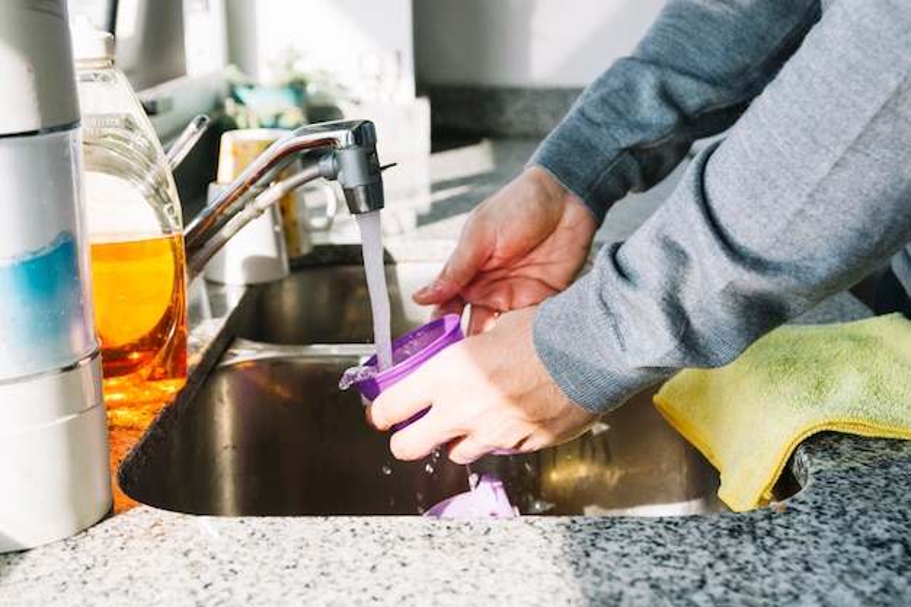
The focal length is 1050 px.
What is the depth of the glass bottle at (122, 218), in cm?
90.6
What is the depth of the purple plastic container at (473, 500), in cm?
91.1
